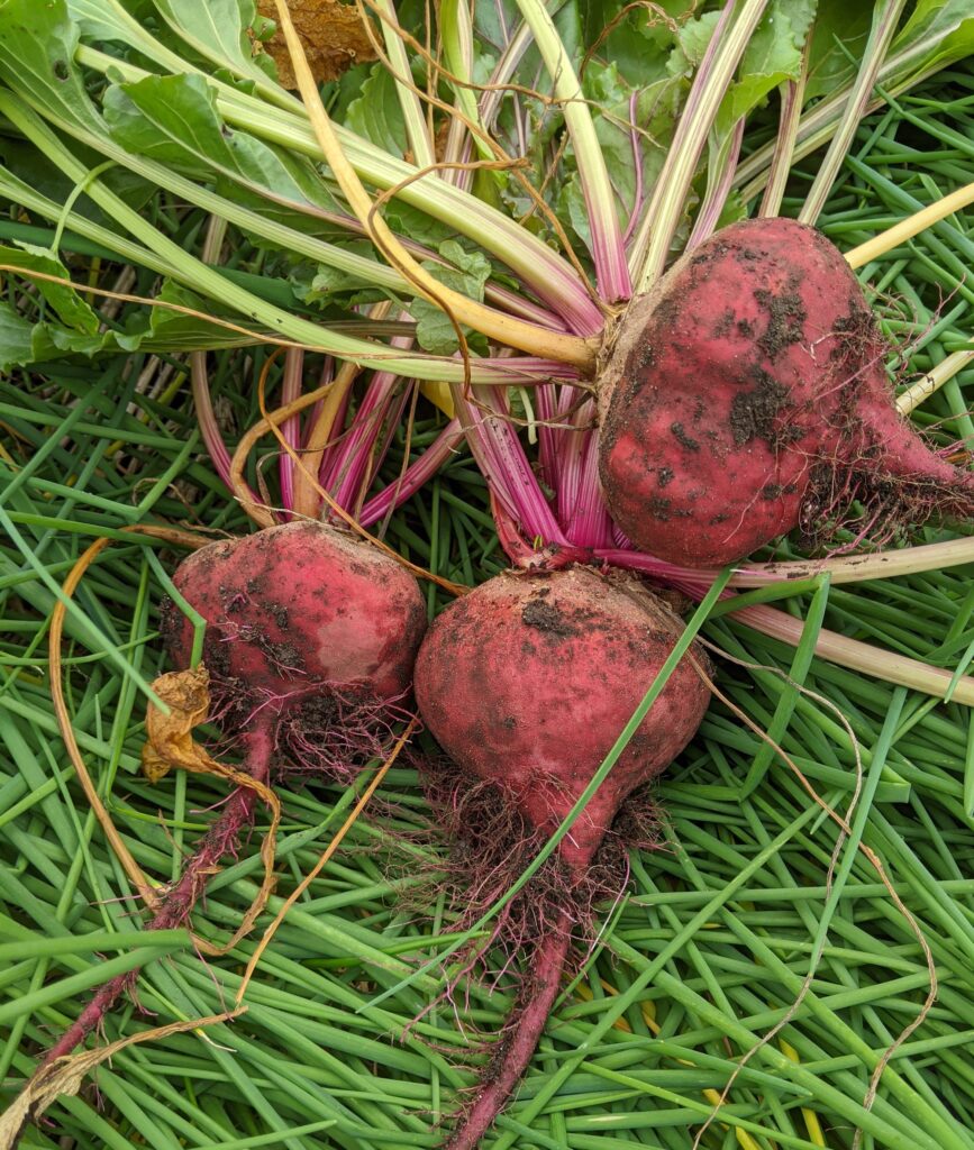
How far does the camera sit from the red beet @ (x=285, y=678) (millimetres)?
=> The red beet @ (x=285, y=678) sits about 421 millimetres away.
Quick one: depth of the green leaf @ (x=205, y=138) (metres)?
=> 0.383 metres or so.
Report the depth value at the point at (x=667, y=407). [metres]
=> The depth is 0.366 metres.
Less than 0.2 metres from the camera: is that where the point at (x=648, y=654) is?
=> no
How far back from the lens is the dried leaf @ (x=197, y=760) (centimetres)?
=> The depth is 40.4 centimetres.
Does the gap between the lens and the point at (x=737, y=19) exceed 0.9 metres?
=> no
